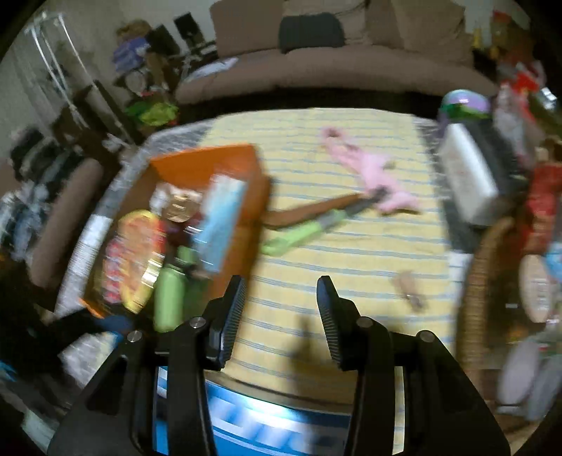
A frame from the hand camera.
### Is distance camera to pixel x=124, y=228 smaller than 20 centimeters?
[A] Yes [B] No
[B]

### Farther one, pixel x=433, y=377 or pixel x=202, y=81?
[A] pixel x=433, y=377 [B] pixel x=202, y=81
[B]

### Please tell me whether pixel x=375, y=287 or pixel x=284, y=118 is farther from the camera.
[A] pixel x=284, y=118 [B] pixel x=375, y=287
[A]

